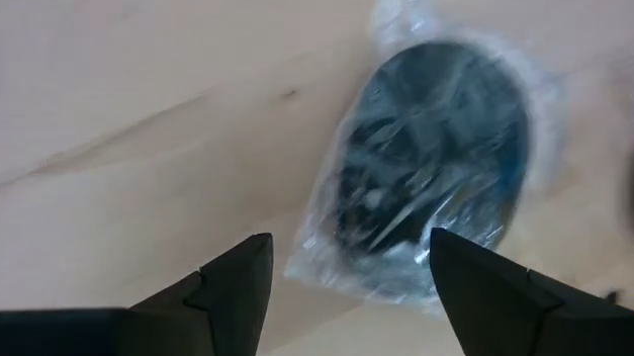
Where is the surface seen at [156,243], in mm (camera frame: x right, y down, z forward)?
(-54, 22, 110)

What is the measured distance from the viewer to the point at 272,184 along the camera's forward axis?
117mm

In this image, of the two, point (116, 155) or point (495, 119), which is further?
point (495, 119)

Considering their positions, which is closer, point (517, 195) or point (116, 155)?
point (116, 155)

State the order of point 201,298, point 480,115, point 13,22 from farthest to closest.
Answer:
point 480,115 → point 13,22 → point 201,298

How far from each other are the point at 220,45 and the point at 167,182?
49 millimetres

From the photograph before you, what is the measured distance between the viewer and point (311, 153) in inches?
4.68

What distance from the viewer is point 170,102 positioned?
10.8 cm

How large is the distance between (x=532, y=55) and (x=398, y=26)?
0.202 ft

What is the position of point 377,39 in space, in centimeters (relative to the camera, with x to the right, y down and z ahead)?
(2.2, -5.1, 12.1)

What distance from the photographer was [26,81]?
0.099m

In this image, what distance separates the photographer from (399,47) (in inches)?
4.85

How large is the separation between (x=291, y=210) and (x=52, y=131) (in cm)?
8.0

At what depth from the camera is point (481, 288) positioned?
0.076 meters

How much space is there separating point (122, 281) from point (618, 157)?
0.698ft

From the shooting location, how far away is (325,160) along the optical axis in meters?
0.120

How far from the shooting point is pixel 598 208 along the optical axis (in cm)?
14.9

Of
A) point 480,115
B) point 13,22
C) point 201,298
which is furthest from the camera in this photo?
point 480,115

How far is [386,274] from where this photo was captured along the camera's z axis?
125mm

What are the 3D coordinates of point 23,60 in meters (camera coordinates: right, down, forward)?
(-0.088, -0.035, 0.099)

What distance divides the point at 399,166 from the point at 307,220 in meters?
0.039

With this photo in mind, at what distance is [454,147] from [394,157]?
25 mm

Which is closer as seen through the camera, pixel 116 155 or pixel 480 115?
pixel 116 155
